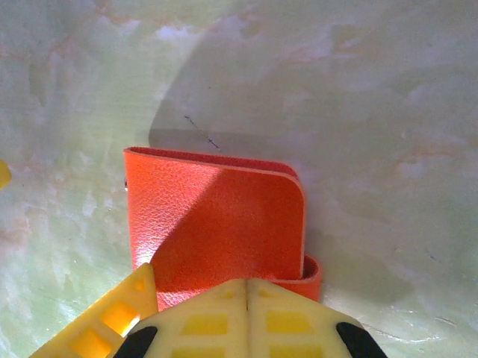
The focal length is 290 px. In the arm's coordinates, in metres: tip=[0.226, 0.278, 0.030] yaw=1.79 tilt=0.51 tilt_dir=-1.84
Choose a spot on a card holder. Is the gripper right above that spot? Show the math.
Card holder: pixel (216, 215)
Where the gripper would land: (268, 266)
Gap right in the picture: about -0.013 m
Gap up in the picture: about 0.023 m
Picture right, in the arm's axes = (cos(yaw), sin(yaw)) = (cos(1.79), sin(1.79)) = (-0.217, 0.976)
Picture up, in the arm's axes = (-sin(yaw), cos(yaw)) = (-0.976, -0.217)
Move = gap right * picture right + gap up * picture up = -0.013 * (-0.217, 0.976) + 0.023 * (-0.976, -0.217) = (-0.020, -0.018) m
New position = tip + move = (0.226, 0.278) + (-0.020, -0.018) = (0.206, 0.260) m
Length of the move = sqrt((-0.020)^2 + (-0.018)^2) = 0.027 m
Lined up (within 0.02 m)? 0.027 >= 0.02, so no
